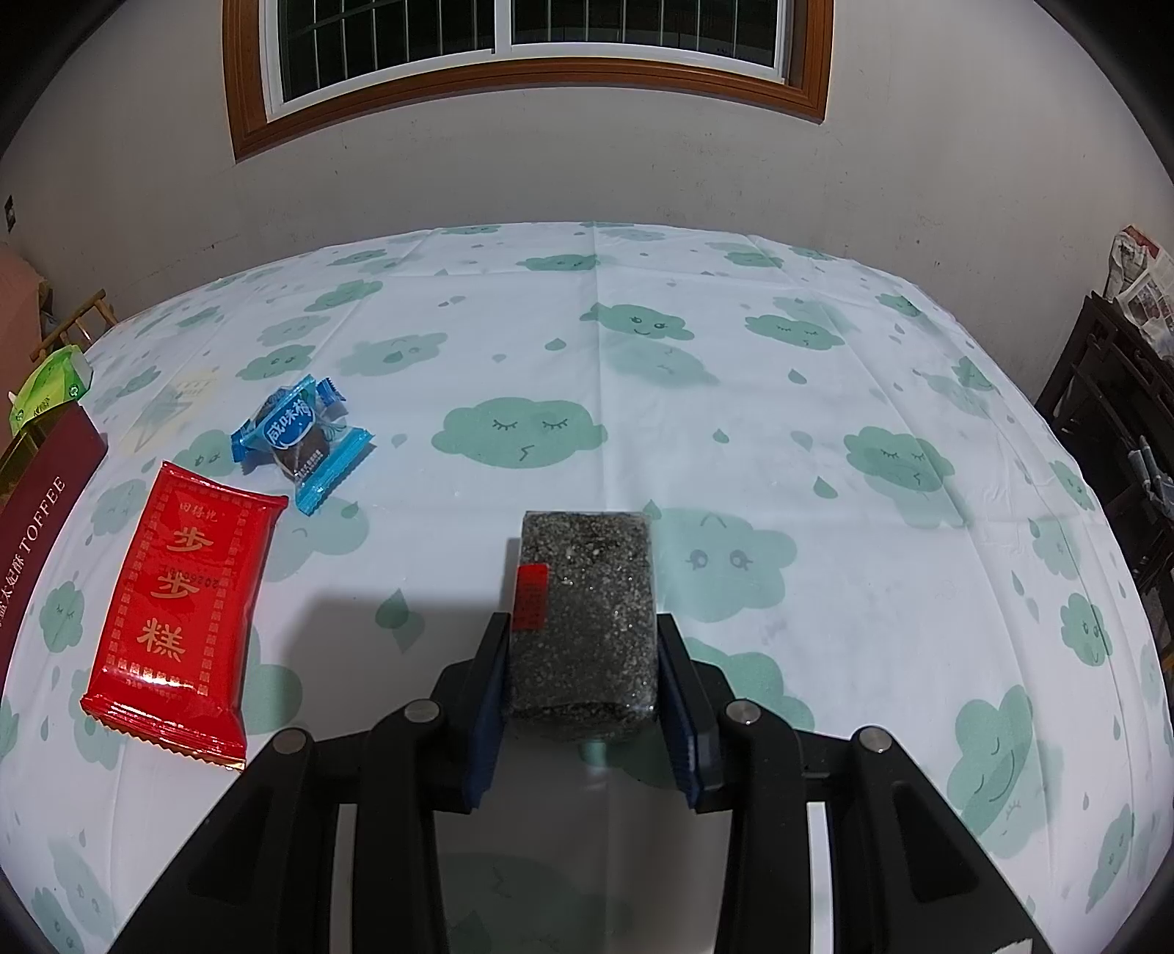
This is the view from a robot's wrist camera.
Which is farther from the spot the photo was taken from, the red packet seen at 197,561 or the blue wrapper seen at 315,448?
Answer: The blue wrapper
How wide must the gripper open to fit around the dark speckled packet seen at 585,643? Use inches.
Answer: 1.3 in
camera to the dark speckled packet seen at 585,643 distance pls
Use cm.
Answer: 9.9 cm
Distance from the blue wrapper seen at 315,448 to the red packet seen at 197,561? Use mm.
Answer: 66 mm
